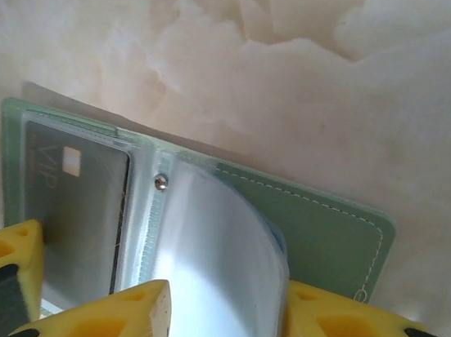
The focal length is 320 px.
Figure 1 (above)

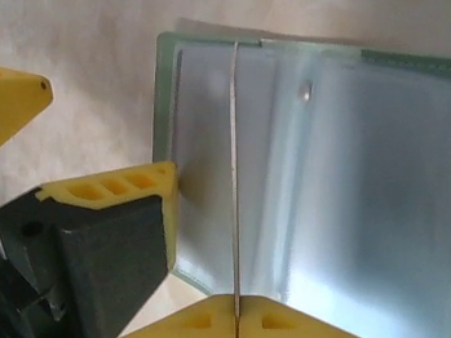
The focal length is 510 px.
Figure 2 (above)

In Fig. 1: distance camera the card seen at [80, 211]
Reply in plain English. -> That's 13.2 centimeters.
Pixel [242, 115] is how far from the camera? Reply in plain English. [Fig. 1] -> The depth is 10.9 centimeters.
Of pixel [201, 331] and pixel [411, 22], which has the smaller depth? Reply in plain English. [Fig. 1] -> Pretty sure it's pixel [411, 22].
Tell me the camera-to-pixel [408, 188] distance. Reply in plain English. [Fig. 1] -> Its depth is about 9.3 centimeters.
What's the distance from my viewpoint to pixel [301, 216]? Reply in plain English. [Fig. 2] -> It's about 16.6 centimeters away.
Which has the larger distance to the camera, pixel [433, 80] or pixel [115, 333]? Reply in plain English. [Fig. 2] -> Pixel [115, 333] is more distant.
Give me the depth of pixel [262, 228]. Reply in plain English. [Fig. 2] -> Roughly 18.0 centimeters from the viewpoint.
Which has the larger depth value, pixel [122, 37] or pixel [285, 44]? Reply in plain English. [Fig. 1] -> It would be pixel [122, 37].
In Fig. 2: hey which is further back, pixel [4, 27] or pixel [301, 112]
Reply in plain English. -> It's pixel [4, 27].
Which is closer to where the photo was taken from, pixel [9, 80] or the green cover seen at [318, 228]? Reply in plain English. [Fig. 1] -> Closer: the green cover seen at [318, 228]
